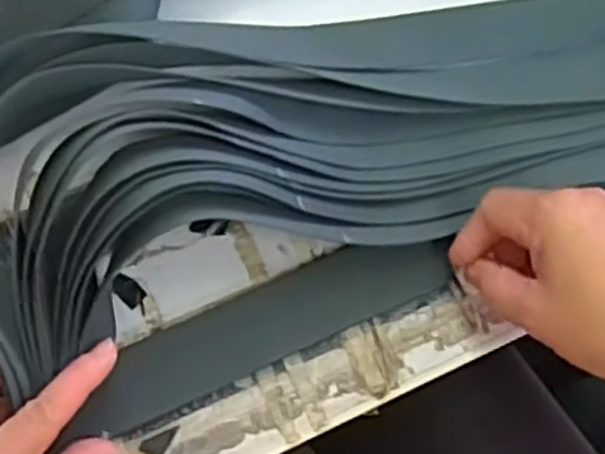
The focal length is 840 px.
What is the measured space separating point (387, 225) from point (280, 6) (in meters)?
0.165

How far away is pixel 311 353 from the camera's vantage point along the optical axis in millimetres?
449

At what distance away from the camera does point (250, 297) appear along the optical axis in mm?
456

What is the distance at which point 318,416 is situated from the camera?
0.444m

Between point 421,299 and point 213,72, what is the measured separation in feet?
0.546

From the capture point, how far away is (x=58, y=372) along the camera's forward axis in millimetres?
391

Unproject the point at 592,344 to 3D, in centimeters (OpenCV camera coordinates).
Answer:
(12.2, 4.8, 36.6)

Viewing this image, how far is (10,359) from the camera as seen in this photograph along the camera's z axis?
38.7cm

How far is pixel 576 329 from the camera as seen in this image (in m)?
0.370

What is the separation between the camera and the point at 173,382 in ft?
1.455

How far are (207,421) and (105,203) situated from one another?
0.415ft

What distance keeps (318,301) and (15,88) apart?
7.57 inches

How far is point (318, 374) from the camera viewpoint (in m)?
0.448

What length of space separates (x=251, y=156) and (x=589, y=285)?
0.550ft

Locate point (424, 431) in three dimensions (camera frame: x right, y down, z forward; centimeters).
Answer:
(6.5, 10.9, 47.0)

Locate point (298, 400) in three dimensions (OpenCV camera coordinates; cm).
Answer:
(-0.3, 8.8, 44.5)

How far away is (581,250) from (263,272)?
0.171m

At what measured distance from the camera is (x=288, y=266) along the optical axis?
46.3cm
